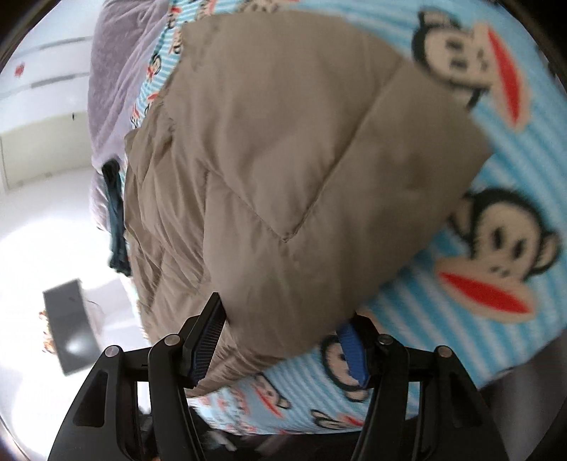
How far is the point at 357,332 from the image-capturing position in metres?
0.08

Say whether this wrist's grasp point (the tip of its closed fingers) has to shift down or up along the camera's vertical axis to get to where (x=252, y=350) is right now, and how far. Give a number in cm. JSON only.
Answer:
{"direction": "down", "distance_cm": 3.1}

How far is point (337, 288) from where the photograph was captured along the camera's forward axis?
0.288 feet

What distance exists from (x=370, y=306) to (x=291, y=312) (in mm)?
67

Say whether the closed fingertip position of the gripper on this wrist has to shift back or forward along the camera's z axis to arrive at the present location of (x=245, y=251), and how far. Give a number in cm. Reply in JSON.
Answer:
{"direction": "back", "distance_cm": 2.9}

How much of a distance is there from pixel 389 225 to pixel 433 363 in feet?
0.19

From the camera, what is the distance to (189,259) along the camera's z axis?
6.14 inches

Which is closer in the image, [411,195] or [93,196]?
[411,195]

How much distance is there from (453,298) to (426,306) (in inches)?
0.75

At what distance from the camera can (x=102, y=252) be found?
1.55 m

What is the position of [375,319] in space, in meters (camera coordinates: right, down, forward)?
(0.067, 0.053, 0.133)

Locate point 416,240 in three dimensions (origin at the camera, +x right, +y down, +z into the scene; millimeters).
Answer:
(58, -1, 78)

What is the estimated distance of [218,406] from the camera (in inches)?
17.66

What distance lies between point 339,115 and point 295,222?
0.04 meters

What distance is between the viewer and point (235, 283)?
0.11 metres

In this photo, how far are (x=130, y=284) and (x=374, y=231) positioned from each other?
0.97m

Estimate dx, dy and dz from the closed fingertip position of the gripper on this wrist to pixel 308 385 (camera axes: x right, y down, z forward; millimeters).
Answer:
(30, 110, 57)

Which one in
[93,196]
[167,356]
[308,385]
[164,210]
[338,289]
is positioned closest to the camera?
[167,356]

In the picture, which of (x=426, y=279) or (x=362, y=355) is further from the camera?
(x=426, y=279)

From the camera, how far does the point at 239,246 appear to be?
0.10 meters

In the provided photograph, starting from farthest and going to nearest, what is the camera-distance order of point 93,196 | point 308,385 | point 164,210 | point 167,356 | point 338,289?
1. point 93,196
2. point 308,385
3. point 164,210
4. point 338,289
5. point 167,356

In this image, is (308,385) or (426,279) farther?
(308,385)

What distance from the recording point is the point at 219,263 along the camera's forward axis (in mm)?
113

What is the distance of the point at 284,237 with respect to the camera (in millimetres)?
89

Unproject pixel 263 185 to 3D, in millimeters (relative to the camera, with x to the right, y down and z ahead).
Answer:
(-6, -23, 88)

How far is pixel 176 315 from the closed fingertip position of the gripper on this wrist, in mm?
136

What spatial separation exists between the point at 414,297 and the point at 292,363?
0.466 ft
